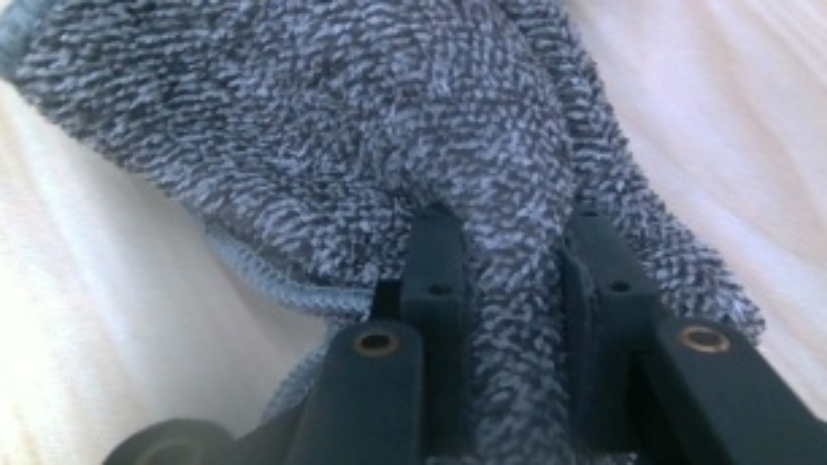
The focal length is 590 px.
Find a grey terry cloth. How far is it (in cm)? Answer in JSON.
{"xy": [301, 44], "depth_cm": 9.1}
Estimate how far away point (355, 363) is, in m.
0.07
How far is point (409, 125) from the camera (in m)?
0.09
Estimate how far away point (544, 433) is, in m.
0.08
